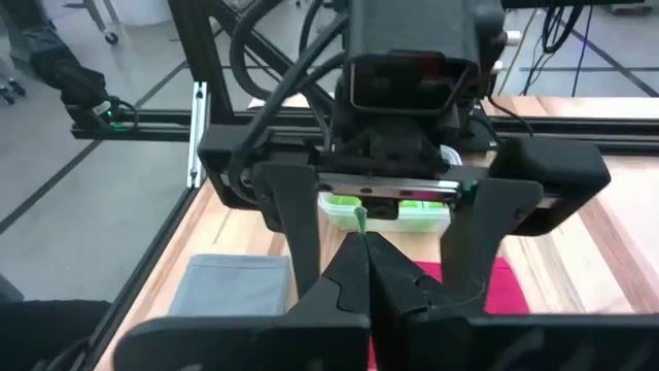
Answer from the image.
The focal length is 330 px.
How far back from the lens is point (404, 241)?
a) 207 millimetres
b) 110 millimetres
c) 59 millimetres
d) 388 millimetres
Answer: d
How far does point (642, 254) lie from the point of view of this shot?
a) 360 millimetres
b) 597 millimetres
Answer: a
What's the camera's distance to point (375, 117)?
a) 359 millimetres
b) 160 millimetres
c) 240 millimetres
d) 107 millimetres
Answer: b
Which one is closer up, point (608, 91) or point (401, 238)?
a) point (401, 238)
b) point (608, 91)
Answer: a
